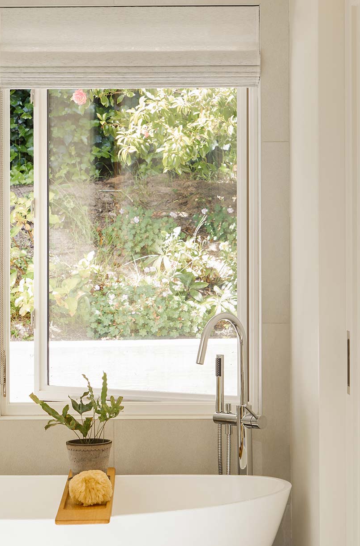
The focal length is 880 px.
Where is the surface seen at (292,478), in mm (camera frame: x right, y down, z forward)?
(427, 781, 3469)

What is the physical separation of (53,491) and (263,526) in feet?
2.83

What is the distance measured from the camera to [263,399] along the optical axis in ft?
11.5

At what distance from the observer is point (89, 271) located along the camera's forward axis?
3575 mm

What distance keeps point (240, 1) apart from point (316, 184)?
0.91 metres

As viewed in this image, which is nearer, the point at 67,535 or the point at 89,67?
the point at 67,535

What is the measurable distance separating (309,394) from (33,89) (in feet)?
5.24

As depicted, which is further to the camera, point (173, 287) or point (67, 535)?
point (173, 287)

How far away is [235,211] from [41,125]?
2.82 feet

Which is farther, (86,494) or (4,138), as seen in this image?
(4,138)

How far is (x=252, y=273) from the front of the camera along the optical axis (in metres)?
3.59

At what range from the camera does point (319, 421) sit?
116 inches

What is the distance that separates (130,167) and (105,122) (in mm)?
208

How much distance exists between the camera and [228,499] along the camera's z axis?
3.28 m

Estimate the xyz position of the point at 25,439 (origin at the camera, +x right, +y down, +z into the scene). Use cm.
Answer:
(-60, 65, 344)

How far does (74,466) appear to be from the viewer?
3.20m

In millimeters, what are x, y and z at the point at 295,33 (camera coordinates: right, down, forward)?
(431, -893, 3308)

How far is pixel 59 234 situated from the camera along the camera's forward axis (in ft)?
11.7

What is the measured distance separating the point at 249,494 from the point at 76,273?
1.08 m

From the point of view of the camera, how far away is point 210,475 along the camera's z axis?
3.34m

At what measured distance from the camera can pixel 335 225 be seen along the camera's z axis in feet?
9.63
